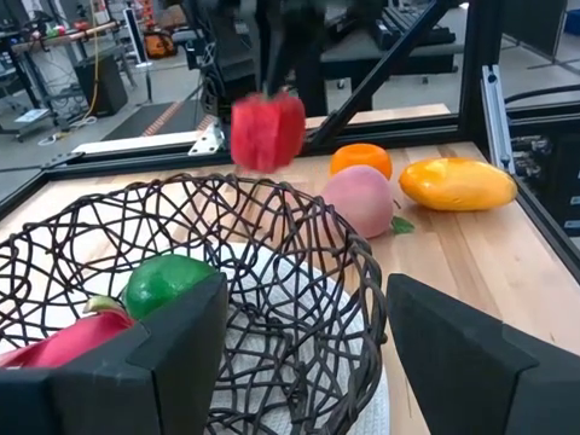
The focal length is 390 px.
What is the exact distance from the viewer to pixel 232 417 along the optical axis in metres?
0.267

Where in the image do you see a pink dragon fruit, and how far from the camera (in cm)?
(65, 344), 21.8 cm

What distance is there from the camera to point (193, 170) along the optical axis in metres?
0.678

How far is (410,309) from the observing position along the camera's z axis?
92 millimetres

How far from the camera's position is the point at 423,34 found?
492 millimetres

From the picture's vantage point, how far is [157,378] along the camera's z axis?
58mm

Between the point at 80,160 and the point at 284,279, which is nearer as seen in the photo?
the point at 284,279

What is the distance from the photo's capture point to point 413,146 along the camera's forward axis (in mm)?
636

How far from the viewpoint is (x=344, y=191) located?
42.1cm

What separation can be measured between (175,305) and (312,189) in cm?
47.8

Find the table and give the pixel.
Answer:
[487,266]

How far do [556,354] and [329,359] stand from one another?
0.250 meters

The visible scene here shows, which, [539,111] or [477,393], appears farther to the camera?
[539,111]

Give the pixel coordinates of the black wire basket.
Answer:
(247, 230)

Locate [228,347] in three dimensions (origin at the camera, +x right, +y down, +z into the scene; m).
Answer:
(-0.053, 0.111, 0.332)

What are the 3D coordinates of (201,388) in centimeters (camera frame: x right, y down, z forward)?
(-1.9, 3.6, 8.0)

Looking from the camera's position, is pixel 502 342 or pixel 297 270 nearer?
pixel 502 342

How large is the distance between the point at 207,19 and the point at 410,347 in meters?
0.562

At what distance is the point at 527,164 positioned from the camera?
63.3cm

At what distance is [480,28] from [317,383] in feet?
1.644
